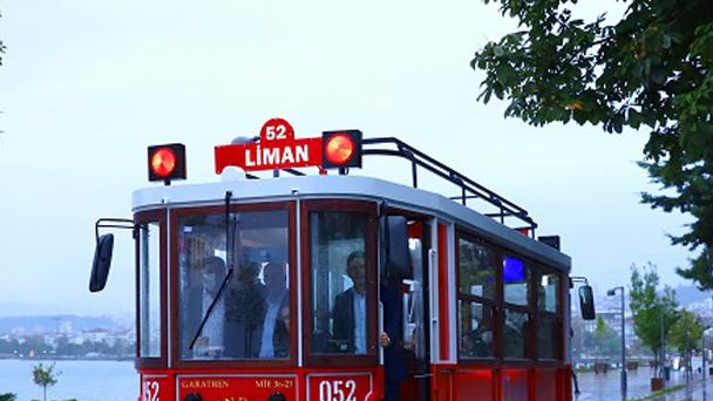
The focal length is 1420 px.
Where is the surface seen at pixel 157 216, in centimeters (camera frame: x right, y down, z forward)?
(-159, 13, 1134)

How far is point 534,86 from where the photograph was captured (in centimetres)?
1338

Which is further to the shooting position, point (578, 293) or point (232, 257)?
point (578, 293)

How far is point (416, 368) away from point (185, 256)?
2.13 m

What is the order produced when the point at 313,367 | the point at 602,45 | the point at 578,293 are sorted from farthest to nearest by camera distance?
the point at 578,293
the point at 602,45
the point at 313,367

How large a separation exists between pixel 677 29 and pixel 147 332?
16.4 ft

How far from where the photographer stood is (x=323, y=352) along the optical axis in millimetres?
10833

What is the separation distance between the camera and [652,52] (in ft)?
38.3

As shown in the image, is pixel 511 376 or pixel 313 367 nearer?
pixel 313 367

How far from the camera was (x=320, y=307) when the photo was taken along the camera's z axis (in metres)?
10.9

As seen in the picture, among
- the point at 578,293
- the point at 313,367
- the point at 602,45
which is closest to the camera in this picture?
the point at 313,367

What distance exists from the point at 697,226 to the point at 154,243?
107 ft

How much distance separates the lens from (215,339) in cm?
1100

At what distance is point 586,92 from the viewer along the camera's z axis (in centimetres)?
1326

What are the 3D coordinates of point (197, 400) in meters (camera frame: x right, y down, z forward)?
(-1.22, 1.54, 10.87)

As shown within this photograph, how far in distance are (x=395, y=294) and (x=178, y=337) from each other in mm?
1833

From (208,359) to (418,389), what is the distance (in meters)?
1.85

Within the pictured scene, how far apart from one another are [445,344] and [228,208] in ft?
7.38

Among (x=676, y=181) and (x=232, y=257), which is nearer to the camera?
(x=232, y=257)

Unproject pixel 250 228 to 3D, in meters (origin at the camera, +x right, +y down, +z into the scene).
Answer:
(-0.83, 0.22, 11.08)

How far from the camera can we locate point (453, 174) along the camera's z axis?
1350 cm

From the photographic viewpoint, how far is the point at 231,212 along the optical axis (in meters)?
11.2

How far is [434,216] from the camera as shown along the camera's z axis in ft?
39.2
